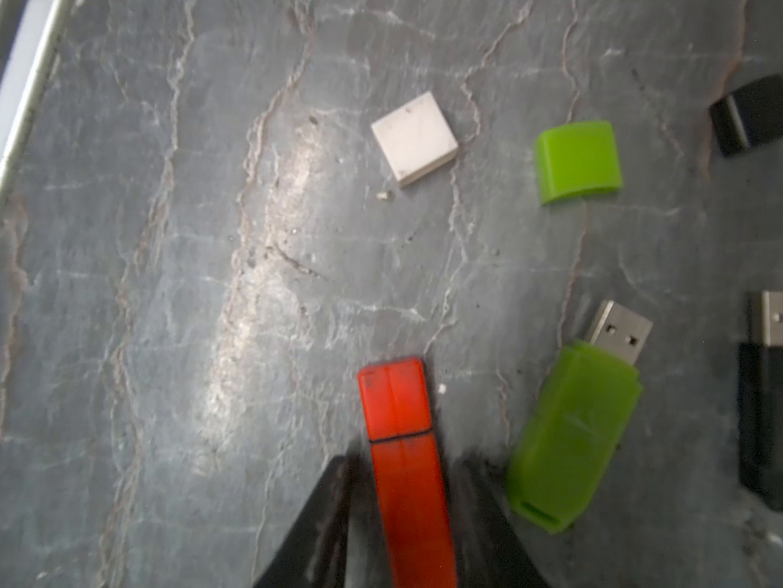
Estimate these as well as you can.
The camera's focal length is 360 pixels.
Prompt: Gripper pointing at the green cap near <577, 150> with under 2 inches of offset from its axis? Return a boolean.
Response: false

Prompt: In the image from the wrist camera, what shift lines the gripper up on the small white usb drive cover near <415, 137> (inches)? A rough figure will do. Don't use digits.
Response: right zero inches / up three inches

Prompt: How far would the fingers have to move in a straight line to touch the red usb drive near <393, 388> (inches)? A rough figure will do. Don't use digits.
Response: one inch

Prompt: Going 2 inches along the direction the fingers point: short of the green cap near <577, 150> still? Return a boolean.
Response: false

